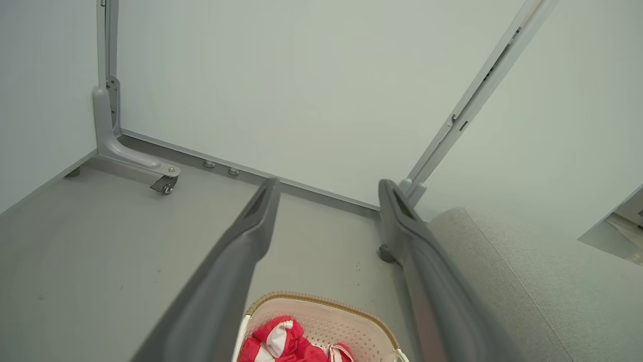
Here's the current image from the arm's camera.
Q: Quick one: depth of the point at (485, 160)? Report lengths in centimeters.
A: The depth is 86.5 cm.
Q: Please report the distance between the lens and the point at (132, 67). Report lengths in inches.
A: Estimated at 25.4 in.
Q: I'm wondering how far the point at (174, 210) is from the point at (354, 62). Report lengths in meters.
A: Roughly 0.647 m in a straight line.
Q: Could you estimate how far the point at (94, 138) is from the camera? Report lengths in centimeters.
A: Depth: 60.5 cm.
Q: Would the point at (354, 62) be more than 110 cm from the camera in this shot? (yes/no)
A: No
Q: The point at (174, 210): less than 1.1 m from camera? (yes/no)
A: Yes
